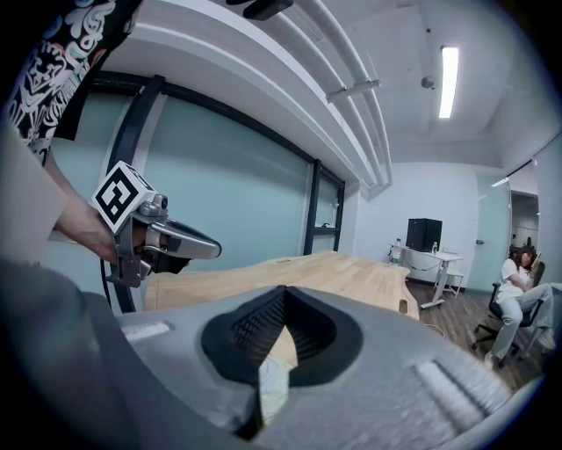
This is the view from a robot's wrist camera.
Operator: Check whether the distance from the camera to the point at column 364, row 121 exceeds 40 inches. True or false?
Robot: True
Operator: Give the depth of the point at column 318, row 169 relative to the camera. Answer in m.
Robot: 1.576 meters
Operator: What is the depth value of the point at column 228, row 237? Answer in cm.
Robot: 98.9 centimeters
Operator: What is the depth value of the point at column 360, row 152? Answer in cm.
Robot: 169.1 centimeters
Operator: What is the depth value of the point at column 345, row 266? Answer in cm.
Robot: 84.9 centimeters
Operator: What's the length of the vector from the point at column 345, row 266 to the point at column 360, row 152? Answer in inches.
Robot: 68.4 inches
